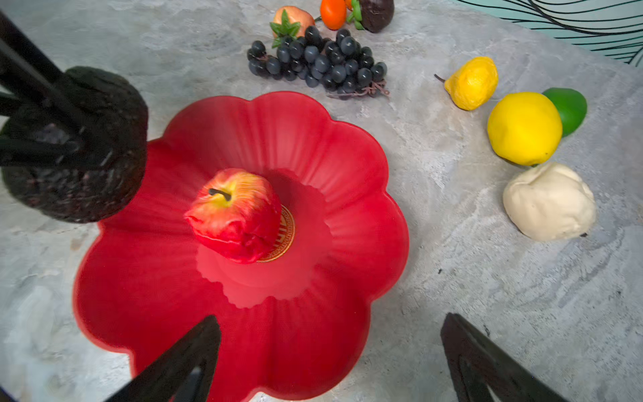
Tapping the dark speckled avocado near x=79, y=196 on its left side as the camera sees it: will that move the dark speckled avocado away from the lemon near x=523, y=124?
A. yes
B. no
B
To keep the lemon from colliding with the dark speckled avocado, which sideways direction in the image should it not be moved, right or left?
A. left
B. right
A
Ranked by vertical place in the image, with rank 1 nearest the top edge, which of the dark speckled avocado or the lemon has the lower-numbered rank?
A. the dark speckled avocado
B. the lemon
B
